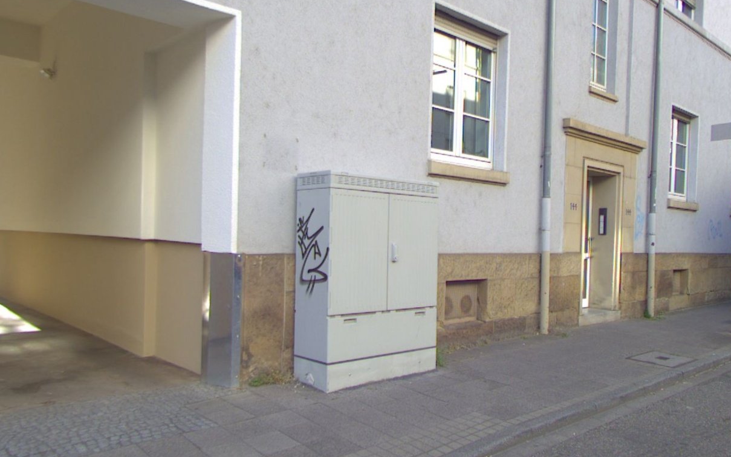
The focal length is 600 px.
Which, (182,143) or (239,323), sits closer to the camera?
(239,323)

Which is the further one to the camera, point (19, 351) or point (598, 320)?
point (598, 320)

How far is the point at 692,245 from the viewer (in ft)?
39.3

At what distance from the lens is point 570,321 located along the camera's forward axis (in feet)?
28.9

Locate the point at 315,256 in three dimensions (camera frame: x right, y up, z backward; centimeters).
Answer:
(-43, -24, -530)

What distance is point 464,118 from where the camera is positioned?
7.42 meters

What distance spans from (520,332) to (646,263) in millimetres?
3958

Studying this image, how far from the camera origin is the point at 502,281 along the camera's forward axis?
7600 millimetres

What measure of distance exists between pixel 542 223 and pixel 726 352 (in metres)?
2.72

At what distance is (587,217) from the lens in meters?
10.4

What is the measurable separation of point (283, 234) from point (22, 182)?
259 inches

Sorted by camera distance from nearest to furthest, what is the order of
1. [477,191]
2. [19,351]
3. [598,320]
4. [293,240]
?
[293,240] → [19,351] → [477,191] → [598,320]

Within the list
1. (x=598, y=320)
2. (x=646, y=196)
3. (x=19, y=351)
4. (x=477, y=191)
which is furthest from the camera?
(x=646, y=196)

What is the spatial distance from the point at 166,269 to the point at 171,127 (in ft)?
4.59

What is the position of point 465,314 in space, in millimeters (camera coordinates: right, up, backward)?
(1243, -1026, -7392)

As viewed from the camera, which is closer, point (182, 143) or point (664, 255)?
point (182, 143)

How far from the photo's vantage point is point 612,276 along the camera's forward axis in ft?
32.7

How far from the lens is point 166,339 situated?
620 centimetres

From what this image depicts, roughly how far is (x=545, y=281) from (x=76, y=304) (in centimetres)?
632

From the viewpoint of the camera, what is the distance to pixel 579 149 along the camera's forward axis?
893cm

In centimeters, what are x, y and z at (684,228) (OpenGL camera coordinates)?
(634, 0, -1176)

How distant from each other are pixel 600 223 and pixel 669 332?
2212 millimetres

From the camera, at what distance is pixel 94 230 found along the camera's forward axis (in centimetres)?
734
